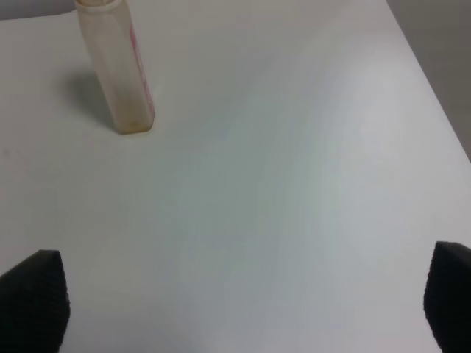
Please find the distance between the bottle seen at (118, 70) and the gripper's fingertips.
32.2 centimeters

